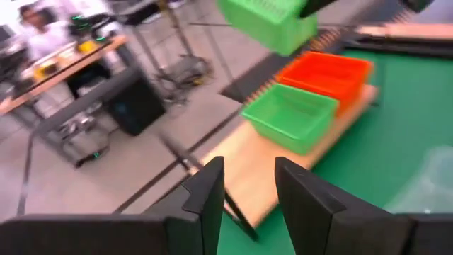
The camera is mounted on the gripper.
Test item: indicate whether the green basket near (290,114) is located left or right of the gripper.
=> right
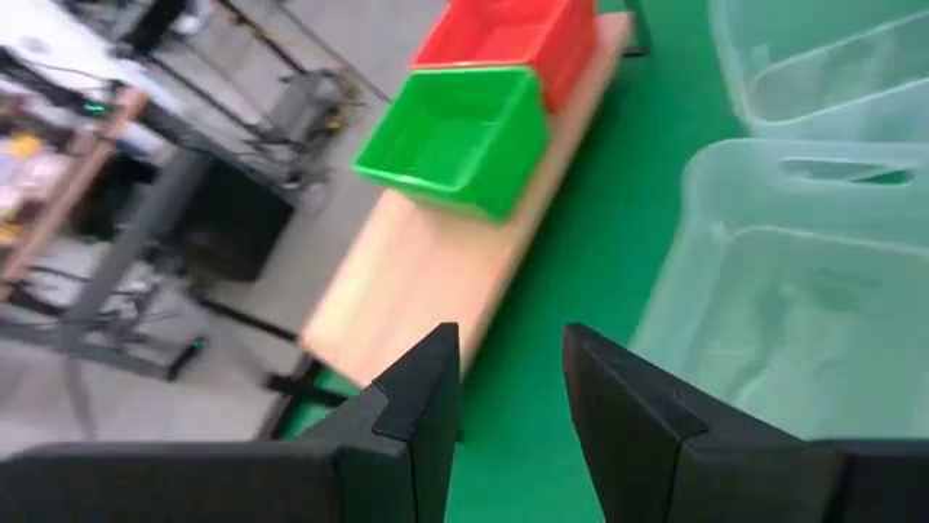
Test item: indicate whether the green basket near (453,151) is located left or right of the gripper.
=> left
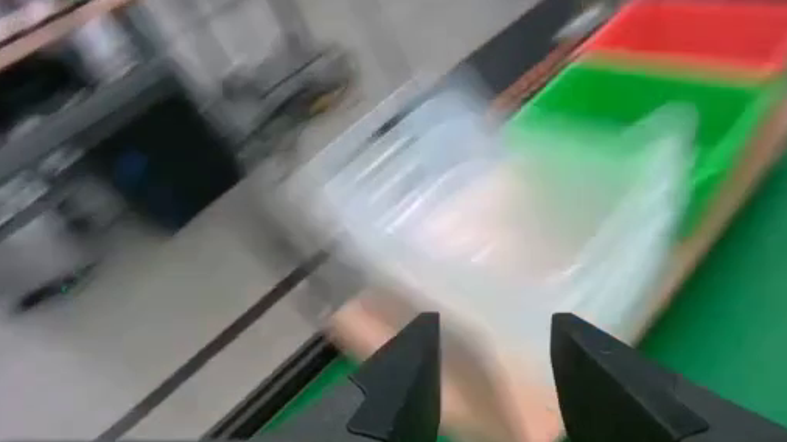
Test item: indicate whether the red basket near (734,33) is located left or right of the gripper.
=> right
